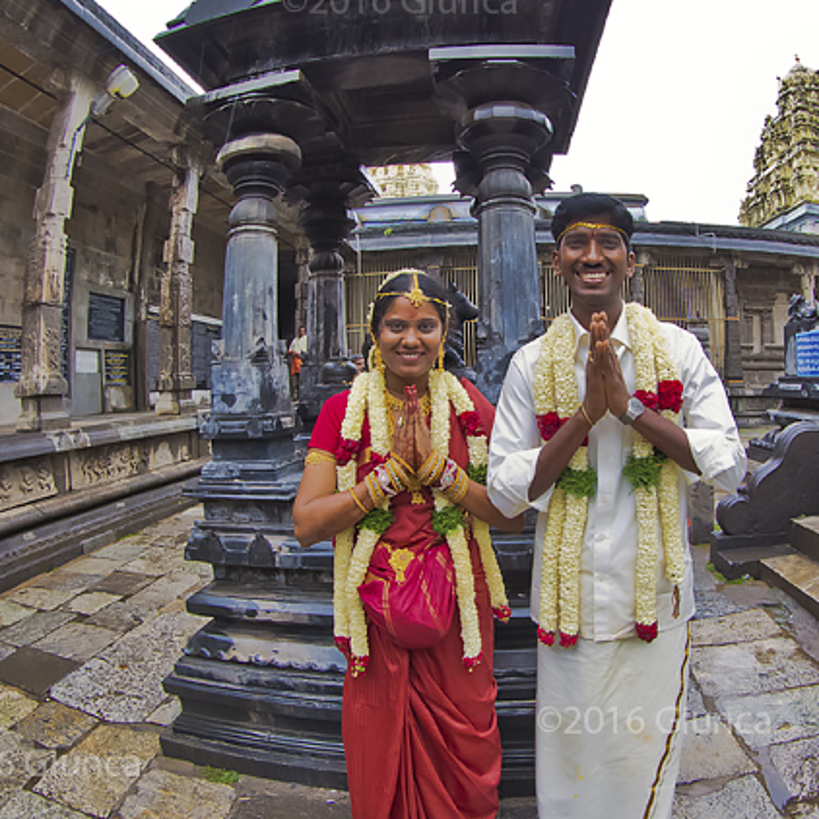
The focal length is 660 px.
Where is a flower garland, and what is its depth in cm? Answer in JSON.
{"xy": [581, 478], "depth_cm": 160.5}
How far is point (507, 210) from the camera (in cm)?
230.5
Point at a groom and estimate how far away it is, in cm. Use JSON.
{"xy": [610, 544], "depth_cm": 161.6}
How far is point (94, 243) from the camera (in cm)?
170.9
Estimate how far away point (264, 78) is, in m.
2.271
